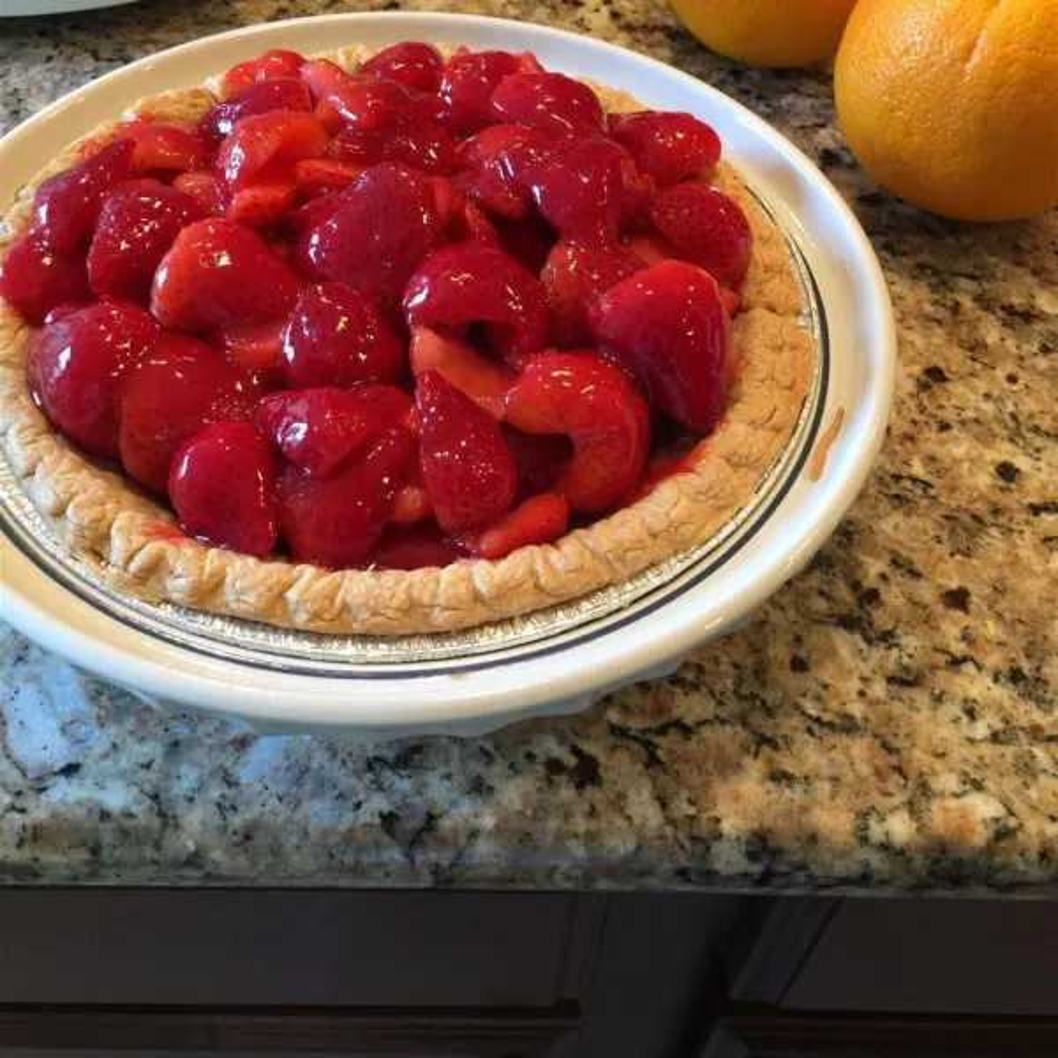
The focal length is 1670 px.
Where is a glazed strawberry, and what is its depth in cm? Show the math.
Pixel: (669, 339)
Edge pixels: (635, 274), (715, 425)
Span in the image = √((715 − 635)² + (425 − 274)²) = 171 px
True span ≈ 4.3 cm
Depth = focal length × true span ÷ span in the image = 1670 × 4.3 ÷ 171 = 42.0 cm
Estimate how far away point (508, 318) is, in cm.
42.3
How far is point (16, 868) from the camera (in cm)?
38.9
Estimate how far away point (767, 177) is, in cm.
50.1
